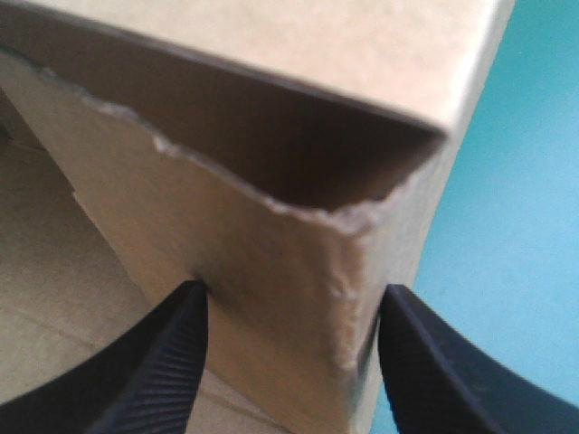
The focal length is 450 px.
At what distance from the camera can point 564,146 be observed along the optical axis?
0.922 ft

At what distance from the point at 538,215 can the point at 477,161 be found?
4.7cm

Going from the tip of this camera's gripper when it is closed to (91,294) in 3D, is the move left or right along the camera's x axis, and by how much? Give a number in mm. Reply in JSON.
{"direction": "left", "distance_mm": 107}

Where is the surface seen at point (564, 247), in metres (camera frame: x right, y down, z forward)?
(0.152, 0.028, 0.248)

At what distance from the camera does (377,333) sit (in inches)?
4.92

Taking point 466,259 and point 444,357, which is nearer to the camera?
point 444,357

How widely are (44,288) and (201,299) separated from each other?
6.78 inches

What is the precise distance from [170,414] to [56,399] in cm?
3.0

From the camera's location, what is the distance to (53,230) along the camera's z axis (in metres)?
0.258

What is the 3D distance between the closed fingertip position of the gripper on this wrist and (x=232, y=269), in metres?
0.027

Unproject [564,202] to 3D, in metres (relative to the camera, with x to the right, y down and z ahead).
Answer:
(0.160, 0.004, 0.261)

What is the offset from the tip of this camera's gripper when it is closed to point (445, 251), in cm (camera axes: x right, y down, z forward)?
(8.6, -0.1, 12.7)

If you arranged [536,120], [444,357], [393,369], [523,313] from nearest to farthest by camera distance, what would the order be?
[444,357]
[393,369]
[523,313]
[536,120]

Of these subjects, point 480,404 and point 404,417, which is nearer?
point 480,404

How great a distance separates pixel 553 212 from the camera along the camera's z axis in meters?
0.258

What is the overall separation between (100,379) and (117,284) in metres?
0.181

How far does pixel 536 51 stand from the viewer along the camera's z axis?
0.324 meters

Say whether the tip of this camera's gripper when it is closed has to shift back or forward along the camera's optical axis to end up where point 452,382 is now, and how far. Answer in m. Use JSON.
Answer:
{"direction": "back", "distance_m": 0.047}

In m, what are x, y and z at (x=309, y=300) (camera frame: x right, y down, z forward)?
(0.004, 0.021, 0.089)

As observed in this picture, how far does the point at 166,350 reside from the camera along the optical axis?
87 millimetres

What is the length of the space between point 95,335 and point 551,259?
0.802ft

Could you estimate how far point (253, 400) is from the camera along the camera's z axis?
204 millimetres

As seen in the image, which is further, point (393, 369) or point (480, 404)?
point (393, 369)

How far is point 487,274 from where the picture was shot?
242 millimetres

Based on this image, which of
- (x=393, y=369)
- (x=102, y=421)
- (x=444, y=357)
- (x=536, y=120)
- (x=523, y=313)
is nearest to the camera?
(x=102, y=421)

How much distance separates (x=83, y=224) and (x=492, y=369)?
0.241 metres

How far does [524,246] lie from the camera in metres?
0.249
